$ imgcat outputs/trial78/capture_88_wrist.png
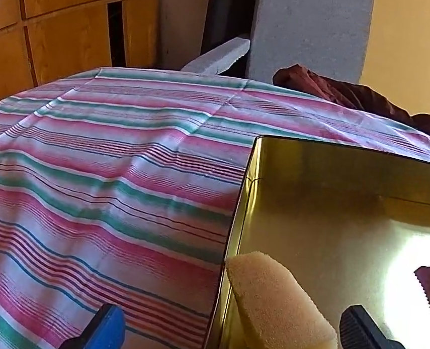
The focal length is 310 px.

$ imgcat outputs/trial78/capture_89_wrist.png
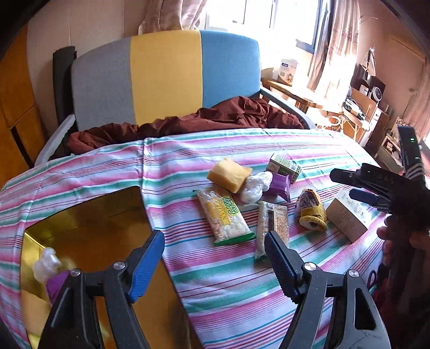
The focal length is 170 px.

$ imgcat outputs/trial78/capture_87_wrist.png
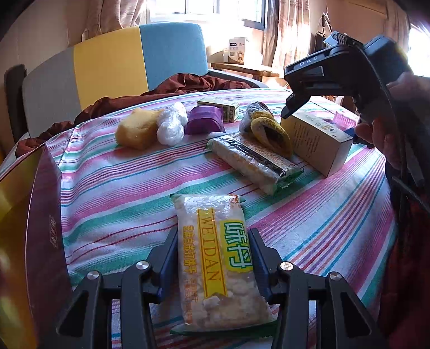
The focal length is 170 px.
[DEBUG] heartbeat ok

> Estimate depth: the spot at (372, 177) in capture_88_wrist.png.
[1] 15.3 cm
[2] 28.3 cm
[2] 28.3 cm
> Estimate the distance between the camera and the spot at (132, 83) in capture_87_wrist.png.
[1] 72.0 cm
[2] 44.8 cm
[1] 72.0 cm
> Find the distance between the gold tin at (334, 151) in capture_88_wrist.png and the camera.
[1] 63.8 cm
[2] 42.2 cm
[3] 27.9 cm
[3] 27.9 cm
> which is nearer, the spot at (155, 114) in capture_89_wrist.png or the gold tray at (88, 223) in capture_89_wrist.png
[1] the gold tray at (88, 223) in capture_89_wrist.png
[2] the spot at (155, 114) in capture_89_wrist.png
[1] the gold tray at (88, 223) in capture_89_wrist.png
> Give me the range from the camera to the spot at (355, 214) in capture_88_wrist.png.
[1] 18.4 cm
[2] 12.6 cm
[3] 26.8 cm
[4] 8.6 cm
[3] 26.8 cm
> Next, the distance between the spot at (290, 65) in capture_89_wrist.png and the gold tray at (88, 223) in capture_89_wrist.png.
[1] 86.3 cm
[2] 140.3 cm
[2] 140.3 cm
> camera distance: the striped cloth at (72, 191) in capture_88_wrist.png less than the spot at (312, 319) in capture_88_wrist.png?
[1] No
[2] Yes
[1] No
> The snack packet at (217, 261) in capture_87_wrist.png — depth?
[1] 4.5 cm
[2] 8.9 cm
[2] 8.9 cm
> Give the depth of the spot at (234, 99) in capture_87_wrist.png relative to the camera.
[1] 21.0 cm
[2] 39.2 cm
[2] 39.2 cm
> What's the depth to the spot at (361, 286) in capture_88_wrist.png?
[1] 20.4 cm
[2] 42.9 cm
[1] 20.4 cm
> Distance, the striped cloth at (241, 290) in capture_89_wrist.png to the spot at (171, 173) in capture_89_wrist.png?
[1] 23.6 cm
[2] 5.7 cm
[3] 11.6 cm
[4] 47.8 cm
[1] 23.6 cm
